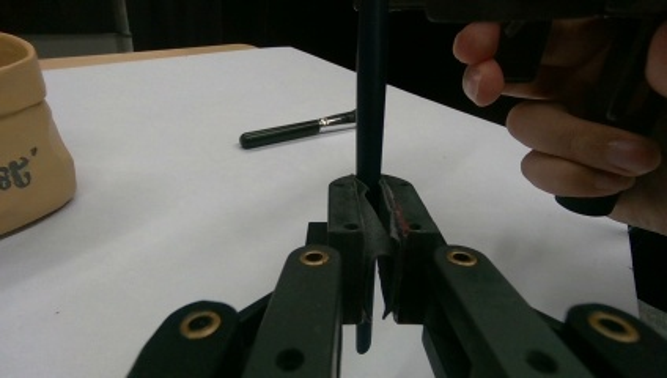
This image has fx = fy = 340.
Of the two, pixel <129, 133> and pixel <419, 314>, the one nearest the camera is pixel <419, 314>.
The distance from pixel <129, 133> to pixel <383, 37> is 0.246m.
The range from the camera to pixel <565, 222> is 0.265m.
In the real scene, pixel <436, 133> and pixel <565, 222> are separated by 0.153m, point to point.
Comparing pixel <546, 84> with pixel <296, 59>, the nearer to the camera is pixel <546, 84>.
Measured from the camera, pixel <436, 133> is 0.369m away.
